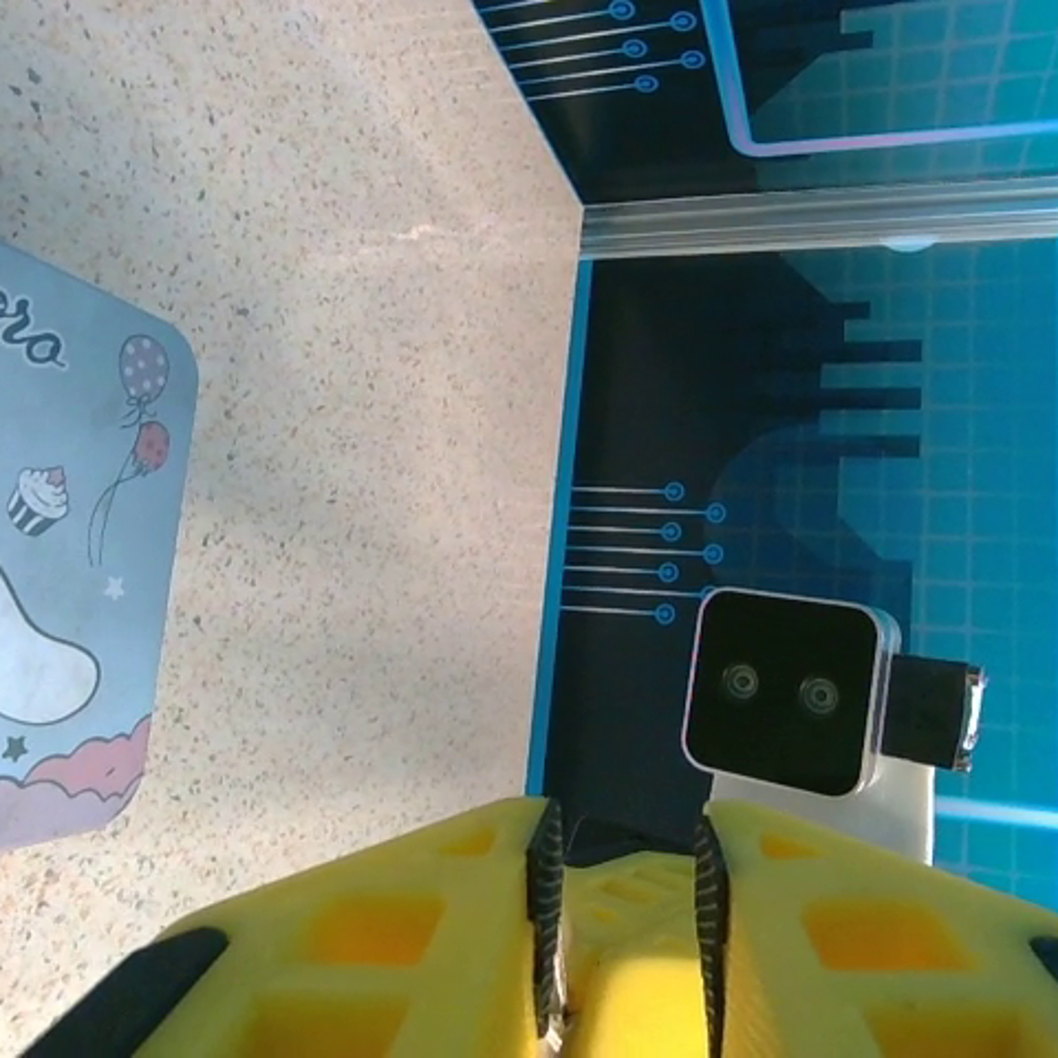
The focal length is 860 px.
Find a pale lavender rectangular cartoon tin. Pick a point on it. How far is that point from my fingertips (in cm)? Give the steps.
Where the fingertips would meet: pixel (626, 842), depth ≈ 9.3 cm
Pale lavender rectangular cartoon tin: pixel (54, 395), depth ≈ 19.1 cm
Ahead = object depth - fingertip depth = 19.1 - 9.3 = 9.8 cm
Right of the fingertips ≈ -12.7 cm
Down from the fingertips ≈ -6.4 cm
Total distance = √(ahead² + right² + down²) = √(9.8² + (-12.7)² + (-6.4)²) = 17.3 cm
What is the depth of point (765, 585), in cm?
74.2
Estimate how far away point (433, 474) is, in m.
0.523
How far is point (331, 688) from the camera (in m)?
0.427
